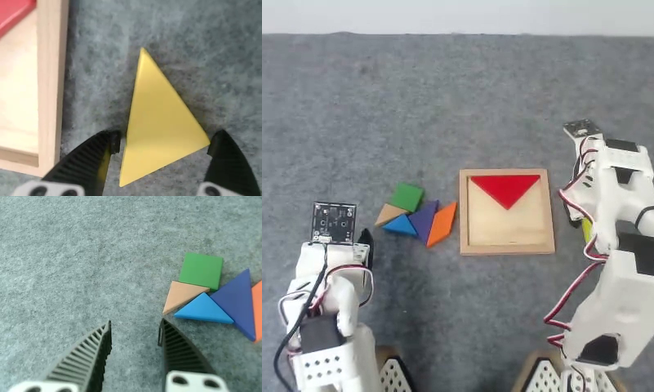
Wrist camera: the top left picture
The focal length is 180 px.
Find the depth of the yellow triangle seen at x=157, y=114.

10.2 cm

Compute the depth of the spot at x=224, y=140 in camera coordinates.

10.2 cm

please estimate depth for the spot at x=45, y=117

10.3 cm

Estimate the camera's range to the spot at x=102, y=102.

10.7 cm

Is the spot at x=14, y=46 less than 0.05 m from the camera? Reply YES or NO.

NO

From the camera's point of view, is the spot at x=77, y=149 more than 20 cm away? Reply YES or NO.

NO

